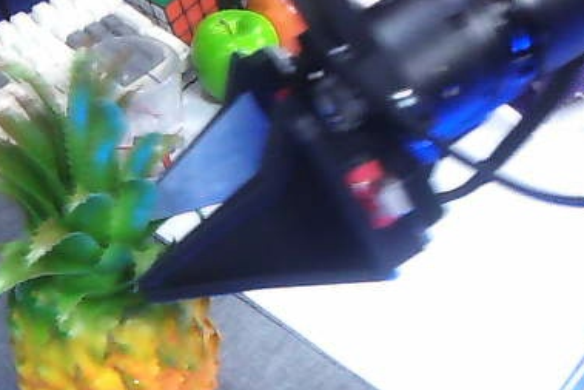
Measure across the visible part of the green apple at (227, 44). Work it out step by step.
Real size: about 7.4 cm
Opposite edges: (199, 73), (258, 14)
Size in pixels = sqrt((258 - 199)^2 + (73 - 14)^2) = 83 px
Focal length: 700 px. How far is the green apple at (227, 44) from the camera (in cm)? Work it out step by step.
Depth = focal length * real size / size in pixels = 700 * 7.4 / 83 = 62.4 cm
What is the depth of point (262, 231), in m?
0.230
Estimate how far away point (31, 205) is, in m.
0.268
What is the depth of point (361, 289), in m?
0.507
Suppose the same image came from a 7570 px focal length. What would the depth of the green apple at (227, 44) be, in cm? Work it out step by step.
Depth = focal length * real size / size in pixels = 7570 * 7.4 / 83 = 674.9 cm
